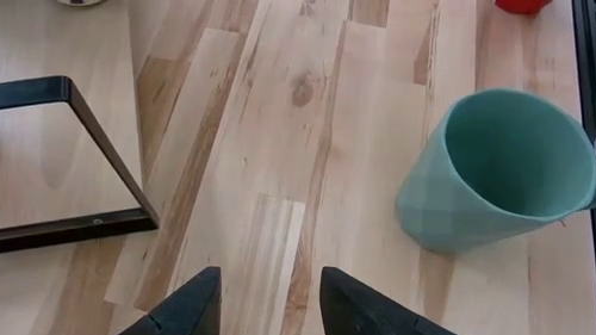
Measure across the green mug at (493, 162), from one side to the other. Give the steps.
True size ≈ 8.9 cm
Edge pixels: (469, 95), (518, 233)
Size in pixels = √((518 - 469)² + (233 - 95)²) = 146 px
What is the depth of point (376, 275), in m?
0.294
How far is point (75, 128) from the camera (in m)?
0.289
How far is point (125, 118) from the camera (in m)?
0.292
